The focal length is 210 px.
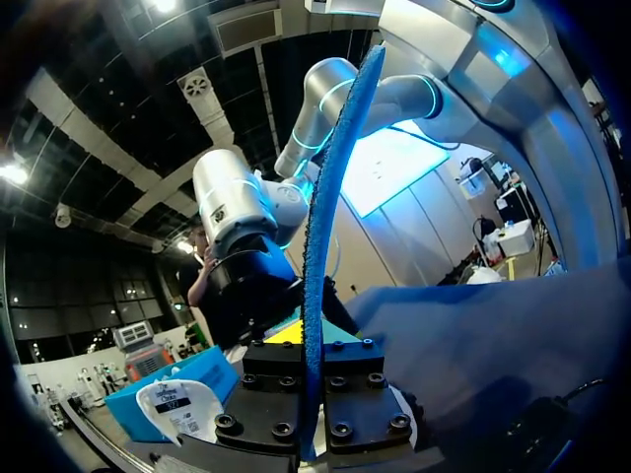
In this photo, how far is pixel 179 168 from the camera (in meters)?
4.402

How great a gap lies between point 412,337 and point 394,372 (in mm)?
93

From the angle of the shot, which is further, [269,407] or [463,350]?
[463,350]

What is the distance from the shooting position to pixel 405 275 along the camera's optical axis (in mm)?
2102

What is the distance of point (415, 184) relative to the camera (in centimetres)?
223.1

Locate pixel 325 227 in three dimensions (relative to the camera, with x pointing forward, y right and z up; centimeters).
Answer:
(7.0, 0.4, 0.5)

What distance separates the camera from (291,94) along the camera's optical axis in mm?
4104

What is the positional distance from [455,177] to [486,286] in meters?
2.798

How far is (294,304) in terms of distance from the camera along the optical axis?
0.716ft

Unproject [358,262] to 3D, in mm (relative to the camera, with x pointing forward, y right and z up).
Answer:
(2131, 461, -221)

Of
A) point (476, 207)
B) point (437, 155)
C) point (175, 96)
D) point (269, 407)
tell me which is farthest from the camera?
point (175, 96)

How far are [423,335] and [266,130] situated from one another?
5945 mm

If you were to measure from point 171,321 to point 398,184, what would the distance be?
24.383 feet

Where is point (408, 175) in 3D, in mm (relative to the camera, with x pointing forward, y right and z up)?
(1670, 848, 587)

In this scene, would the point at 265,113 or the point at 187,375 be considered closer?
the point at 187,375

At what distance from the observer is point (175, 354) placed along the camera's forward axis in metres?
4.602

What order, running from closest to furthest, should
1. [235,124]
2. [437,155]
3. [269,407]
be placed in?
[269,407]
[437,155]
[235,124]

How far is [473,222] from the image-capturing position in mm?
2092

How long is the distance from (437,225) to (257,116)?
15.630 ft

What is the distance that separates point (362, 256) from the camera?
7.010 feet

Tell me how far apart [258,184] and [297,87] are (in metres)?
5.054

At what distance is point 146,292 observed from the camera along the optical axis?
17.376 feet

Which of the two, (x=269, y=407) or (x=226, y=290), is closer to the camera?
(x=269, y=407)
